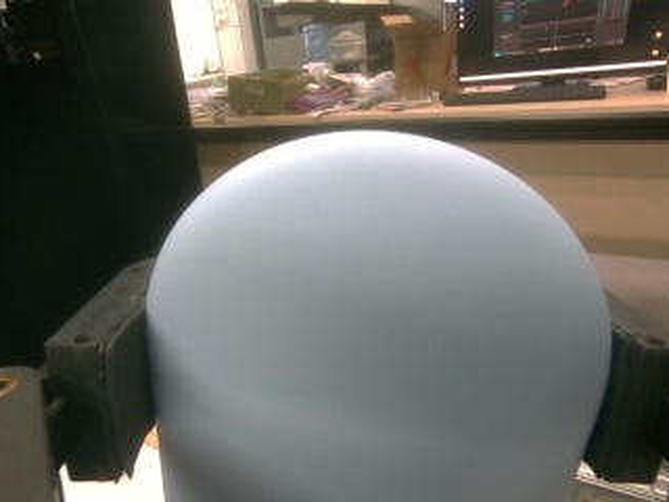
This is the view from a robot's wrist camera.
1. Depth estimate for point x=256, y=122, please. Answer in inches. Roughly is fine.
Estimated at 47 in.
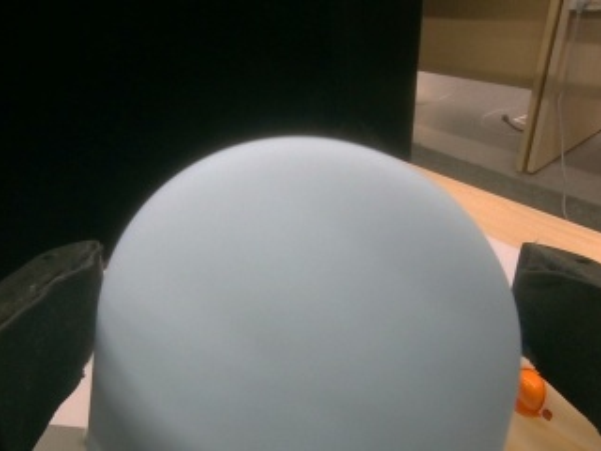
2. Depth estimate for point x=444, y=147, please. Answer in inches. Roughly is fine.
Estimated at 79 in.
